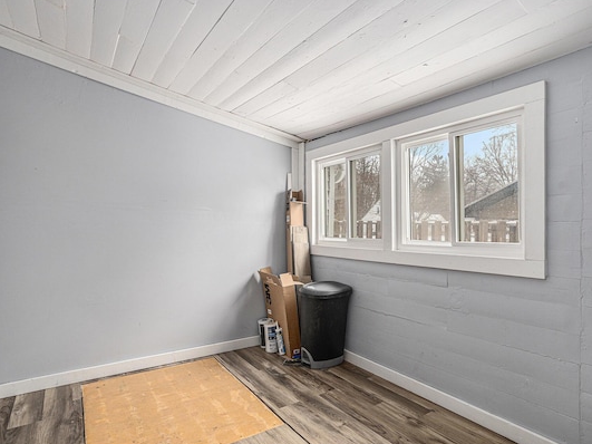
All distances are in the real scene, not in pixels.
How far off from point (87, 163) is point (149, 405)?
6.38 feet

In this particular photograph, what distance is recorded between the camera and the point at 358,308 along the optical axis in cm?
306

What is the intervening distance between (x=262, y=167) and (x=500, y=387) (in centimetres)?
280

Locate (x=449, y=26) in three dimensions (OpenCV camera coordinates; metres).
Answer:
(0.78, -0.99, 1.72)

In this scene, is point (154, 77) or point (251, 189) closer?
point (154, 77)

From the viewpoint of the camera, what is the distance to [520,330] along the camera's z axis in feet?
6.42

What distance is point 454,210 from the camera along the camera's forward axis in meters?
2.42

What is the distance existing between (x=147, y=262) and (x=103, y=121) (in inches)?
49.5

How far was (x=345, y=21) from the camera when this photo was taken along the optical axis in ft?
5.92

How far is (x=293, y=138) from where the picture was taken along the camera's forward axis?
3.85m

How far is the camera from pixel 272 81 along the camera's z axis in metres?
2.61

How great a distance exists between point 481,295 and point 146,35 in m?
2.74

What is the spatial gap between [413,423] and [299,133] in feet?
9.17

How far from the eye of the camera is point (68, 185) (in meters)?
2.76

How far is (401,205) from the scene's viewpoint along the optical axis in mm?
2801

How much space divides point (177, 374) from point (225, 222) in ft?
4.73

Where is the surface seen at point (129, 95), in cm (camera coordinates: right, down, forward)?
(-145, -110, 301)

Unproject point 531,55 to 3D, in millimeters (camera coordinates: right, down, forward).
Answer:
(1279, -905, 1841)

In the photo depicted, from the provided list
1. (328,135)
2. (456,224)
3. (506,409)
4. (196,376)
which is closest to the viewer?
(506,409)

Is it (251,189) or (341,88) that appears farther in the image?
(251,189)

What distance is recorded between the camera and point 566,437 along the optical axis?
1755mm

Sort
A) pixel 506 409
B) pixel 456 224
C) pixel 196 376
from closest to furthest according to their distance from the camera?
pixel 506 409, pixel 456 224, pixel 196 376
